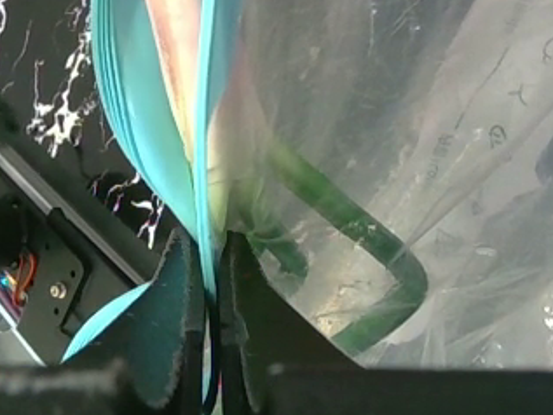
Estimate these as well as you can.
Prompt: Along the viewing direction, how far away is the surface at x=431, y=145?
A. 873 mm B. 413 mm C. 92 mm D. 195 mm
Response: B

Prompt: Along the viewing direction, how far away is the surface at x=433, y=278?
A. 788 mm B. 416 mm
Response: B

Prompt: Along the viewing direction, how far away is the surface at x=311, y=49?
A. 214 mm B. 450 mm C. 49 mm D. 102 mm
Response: B

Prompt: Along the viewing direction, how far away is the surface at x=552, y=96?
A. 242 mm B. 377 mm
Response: B

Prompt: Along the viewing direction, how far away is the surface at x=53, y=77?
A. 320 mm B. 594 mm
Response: B

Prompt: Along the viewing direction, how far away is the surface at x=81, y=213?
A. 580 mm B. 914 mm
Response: A

